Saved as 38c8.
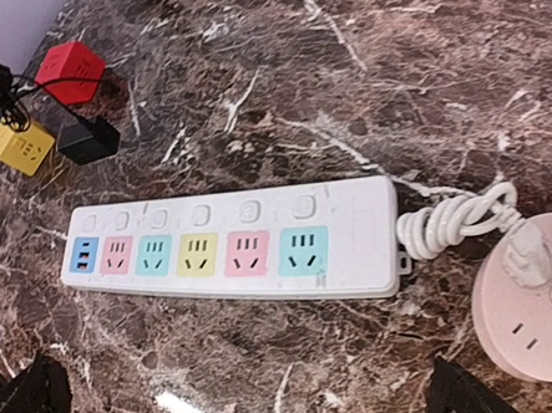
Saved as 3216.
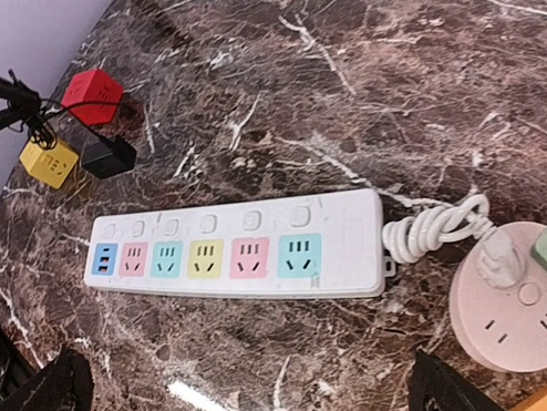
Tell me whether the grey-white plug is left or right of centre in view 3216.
Right.
